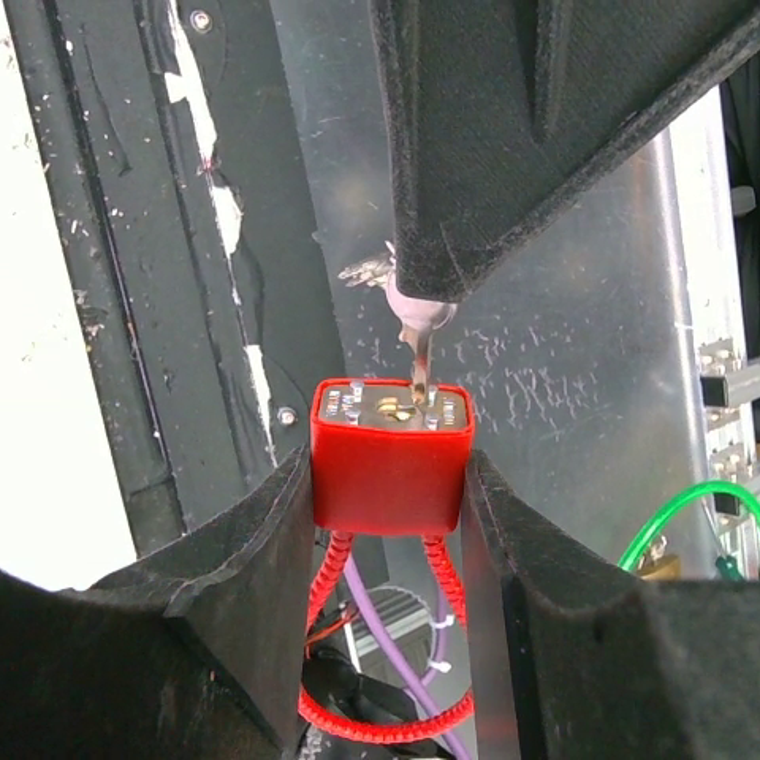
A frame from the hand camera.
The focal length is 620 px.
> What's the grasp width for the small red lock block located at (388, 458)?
3.1 cm
